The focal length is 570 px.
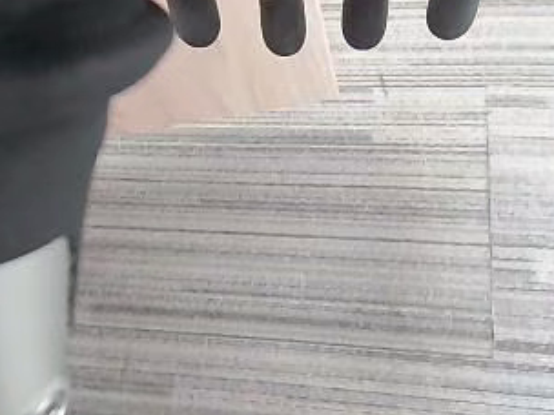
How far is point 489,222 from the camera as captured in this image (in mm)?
580

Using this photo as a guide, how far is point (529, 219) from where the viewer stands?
0.576 m

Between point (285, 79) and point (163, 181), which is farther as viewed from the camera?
point (163, 181)

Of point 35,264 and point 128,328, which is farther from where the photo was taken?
point 128,328

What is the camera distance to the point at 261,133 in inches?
25.31

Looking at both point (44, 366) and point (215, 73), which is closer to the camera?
point (44, 366)

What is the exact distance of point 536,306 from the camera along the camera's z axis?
55.0cm

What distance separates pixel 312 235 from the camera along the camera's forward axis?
597 mm

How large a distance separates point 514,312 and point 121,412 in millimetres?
387

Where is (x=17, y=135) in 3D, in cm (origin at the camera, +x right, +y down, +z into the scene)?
(-2.4, -0.7, 5.2)

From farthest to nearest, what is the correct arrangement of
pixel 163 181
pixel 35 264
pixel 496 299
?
pixel 163 181, pixel 496 299, pixel 35 264

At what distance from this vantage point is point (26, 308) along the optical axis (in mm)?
61

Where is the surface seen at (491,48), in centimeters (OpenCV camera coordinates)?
(23.5, -17.6, 64.3)

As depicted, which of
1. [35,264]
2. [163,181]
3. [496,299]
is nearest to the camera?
[35,264]

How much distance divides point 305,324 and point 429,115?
0.856 feet

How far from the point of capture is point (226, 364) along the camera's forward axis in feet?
1.848

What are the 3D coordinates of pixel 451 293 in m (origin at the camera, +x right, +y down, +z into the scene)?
(0.166, 0.083, 0.562)

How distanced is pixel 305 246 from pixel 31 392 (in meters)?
0.531

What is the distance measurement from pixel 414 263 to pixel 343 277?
2.80 inches

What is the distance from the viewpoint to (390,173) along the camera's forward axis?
0.609 metres

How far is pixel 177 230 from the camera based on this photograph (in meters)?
0.617

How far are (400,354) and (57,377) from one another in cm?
51.4
